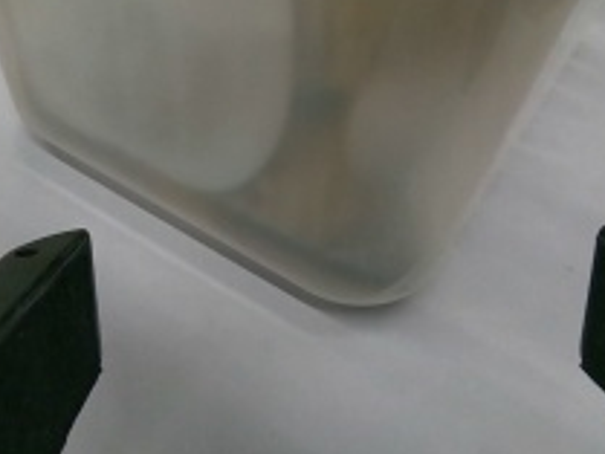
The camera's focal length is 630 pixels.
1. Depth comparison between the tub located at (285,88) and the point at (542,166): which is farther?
point at (542,166)
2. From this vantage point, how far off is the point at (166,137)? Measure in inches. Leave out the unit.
5.8
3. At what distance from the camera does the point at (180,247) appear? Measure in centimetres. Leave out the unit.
16.9
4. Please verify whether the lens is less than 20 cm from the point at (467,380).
yes
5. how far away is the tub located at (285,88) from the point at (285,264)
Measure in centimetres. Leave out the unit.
5.2
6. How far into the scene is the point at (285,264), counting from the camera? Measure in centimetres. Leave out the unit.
15.6
